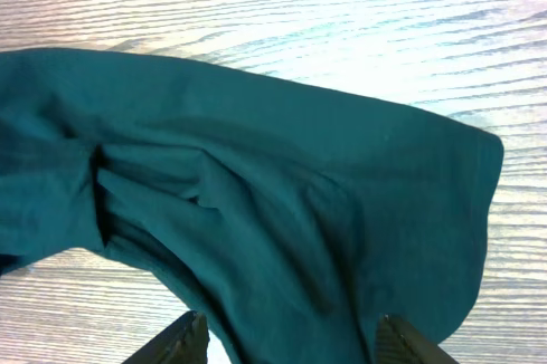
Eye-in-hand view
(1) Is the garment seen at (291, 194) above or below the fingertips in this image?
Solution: Above
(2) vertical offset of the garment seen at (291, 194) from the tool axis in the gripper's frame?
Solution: Down 3.6 cm
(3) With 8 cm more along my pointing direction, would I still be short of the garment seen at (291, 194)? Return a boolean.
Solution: True
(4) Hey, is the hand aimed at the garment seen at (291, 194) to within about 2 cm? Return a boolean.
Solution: False
